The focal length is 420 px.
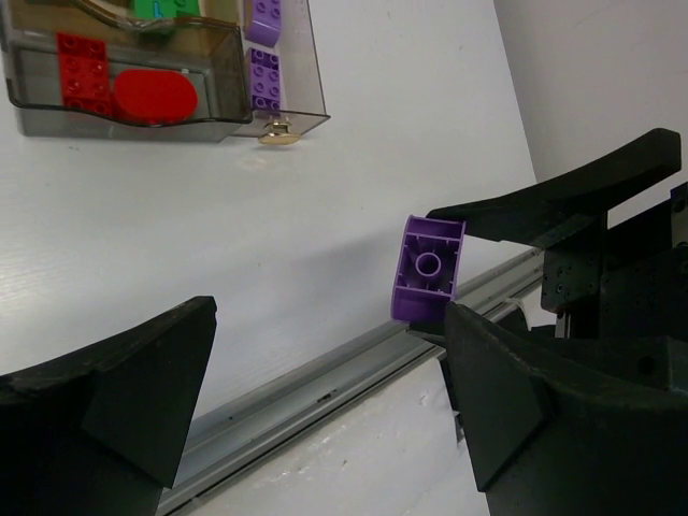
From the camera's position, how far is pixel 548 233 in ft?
0.794

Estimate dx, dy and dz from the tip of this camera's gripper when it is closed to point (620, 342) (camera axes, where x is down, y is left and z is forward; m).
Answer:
(0.015, -0.114, 0.013)

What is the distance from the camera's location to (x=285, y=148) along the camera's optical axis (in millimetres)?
438

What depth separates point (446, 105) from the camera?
0.605m

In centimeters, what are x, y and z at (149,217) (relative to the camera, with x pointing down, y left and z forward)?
(-3.7, 16.3, 35.3)

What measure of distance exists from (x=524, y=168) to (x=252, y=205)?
0.511m

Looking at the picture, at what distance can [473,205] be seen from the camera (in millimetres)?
235

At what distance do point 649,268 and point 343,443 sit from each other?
0.349 meters

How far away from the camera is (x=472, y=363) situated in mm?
115

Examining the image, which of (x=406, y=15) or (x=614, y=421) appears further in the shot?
(x=406, y=15)

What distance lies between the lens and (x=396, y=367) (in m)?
0.510

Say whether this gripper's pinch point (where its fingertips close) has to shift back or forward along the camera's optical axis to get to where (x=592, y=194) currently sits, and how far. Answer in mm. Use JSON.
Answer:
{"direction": "forward", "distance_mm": 49}

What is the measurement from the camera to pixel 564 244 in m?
0.243

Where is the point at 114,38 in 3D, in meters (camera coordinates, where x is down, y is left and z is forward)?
(-0.178, 0.183, 0.332)

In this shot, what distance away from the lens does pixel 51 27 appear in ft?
1.033

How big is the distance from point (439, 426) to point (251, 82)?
451 millimetres

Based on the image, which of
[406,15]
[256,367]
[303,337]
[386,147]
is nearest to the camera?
[256,367]

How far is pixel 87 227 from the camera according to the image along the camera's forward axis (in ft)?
1.066

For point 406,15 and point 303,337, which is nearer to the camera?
point 303,337

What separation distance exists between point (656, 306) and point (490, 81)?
0.606m

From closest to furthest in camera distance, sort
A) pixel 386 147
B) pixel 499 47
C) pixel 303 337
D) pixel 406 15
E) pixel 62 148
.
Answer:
1. pixel 62 148
2. pixel 303 337
3. pixel 386 147
4. pixel 406 15
5. pixel 499 47

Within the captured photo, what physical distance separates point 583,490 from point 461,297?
54.0 centimetres

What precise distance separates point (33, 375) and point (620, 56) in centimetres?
80.4

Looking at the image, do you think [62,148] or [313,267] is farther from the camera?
[313,267]

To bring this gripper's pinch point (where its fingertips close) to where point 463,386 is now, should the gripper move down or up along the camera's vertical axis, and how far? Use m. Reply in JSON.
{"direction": "down", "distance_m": 0.020}

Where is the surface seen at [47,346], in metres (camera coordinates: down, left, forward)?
(0.061, 0.215, 0.303)

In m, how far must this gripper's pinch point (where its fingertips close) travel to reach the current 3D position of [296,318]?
0.284
